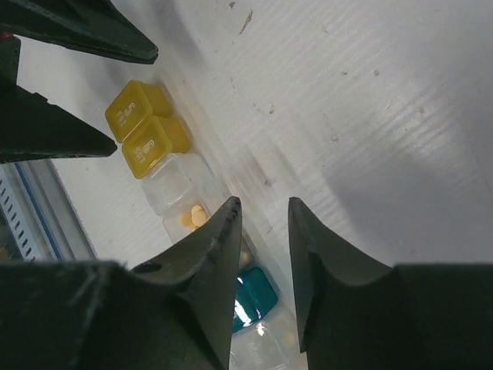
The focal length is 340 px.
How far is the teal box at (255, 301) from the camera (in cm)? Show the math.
Real span ≈ 3.1 cm
Opposite edges: (254, 322), (259, 266)
Span in pixels = √((259 - 254)² + (322 - 266)²) = 56 px
Distance from the camera = focal length × real span / span in pixels = 340 × 3.1 / 56 = 18.8 cm
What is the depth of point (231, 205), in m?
0.131
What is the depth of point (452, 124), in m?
0.156
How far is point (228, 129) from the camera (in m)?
0.218
